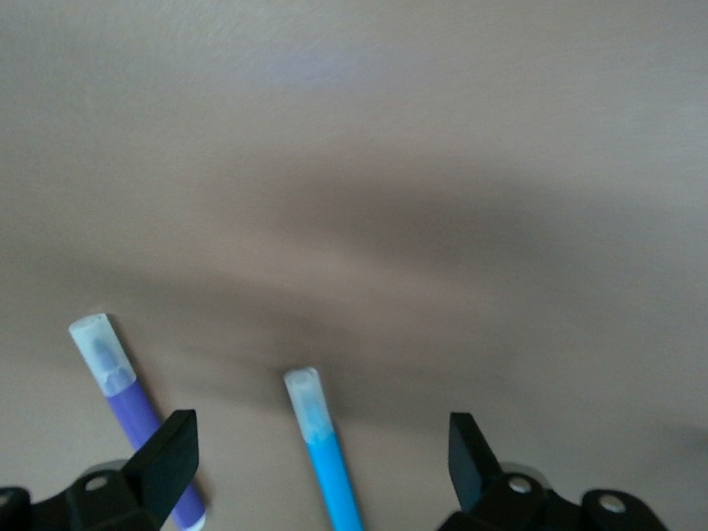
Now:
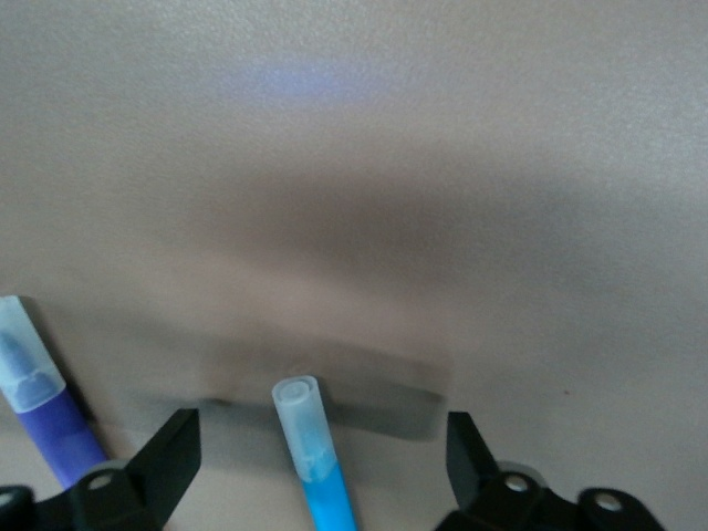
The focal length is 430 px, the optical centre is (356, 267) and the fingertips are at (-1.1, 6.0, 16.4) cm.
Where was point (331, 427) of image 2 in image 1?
[328, 406]
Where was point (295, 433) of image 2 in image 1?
[302, 408]
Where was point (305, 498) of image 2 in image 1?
[310, 457]
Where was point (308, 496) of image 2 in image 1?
[312, 454]
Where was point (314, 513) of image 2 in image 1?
[316, 468]
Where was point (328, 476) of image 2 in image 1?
[326, 440]
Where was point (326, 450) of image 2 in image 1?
[325, 422]
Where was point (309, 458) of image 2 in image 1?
[312, 427]
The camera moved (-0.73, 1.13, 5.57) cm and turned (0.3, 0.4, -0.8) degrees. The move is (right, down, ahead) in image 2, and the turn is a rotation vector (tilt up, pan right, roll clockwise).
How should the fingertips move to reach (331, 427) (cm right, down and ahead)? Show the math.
Same point in image 1: (328, 406)
Lens distortion: small
With the camera's turn undone = (328, 406) rotated by (-0.3, -0.4, 0.8) degrees = (323, 408)
Shift in y = 408 − 427 = -19 px
Pixels from centre = 408 − 267 = 141 px
Depth = (focal length × move down − pixels from centre × move ahead) ÷ shift = (430 × 1.13 − 141 × 5.57) ÷ (-19) = (485.9 − 785.37) ÷ (-19) = -299.47 ÷ (-19) = 15.8 cm
Right of the camera = (x − centre x) × depth ÷ focal length = (331 − 356) × 15.8 ÷ 430 = -0.9 cm
Down from the camera = (y − centre y) × depth ÷ focal length = (427 − 267) × 15.8 ÷ 430 = 5.9 cm
Offset = (right, down, depth) − fingertips = (-0.9, 5.9, 15.8) − (-1.1, 6.0, 16.4) = (0.2, -0.1, -0.6) cm
Between the fingers? yes
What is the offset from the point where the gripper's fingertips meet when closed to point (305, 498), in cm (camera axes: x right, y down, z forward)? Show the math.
Same point in image 1: (310, 457)
Lens distortion: small
With the camera's turn undone = (310, 457) rotated by (-0.3, -0.4, 0.8) degrees = (304, 459)
Shift in y = 459 − 498 = -39 px
Pixels from centre = 459 − 267 = 192 px
Depth = (focal length × move down − pixels from centre × move ahead) ÷ shift = (430 × 1.13 − 192 × 5.57) ÷ (-39) = (485.9 − 1069.44) ÷ (-39) = -583.54 ÷ (-39) = 15.0 cm
Right of the camera = (x − centre x) × depth ÷ focal length = (305 − 356) × 15.0 ÷ 430 = -1.8 cm
Down from the camera = (y − centre y) × depth ÷ focal length = (498 − 267) × 15.0 ÷ 430 = 8.1 cm
Offset = (right, down, depth) − fingertips = (-1.8, 8.1, 15.0) − (-1.1, 6.0, 16.4) = (-0.7, 2.1, -1.4) cm
Between the fingers? no
